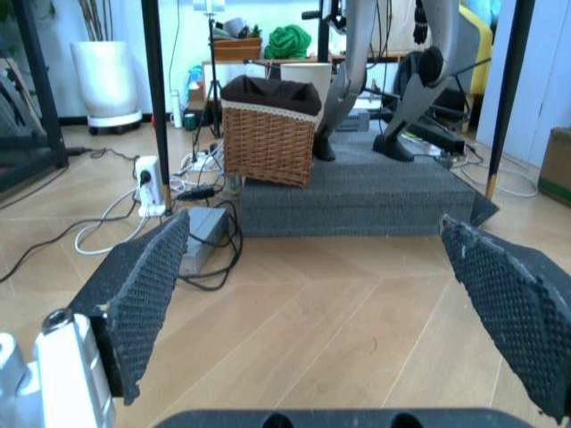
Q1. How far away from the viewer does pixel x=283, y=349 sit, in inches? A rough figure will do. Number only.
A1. 24

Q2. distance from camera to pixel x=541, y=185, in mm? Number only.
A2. 1189

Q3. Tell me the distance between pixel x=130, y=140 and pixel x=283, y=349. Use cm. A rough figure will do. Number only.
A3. 189

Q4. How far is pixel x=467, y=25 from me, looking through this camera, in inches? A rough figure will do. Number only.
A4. 76

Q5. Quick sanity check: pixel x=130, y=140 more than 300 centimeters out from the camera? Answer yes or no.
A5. No

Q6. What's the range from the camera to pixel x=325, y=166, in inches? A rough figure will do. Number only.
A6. 45

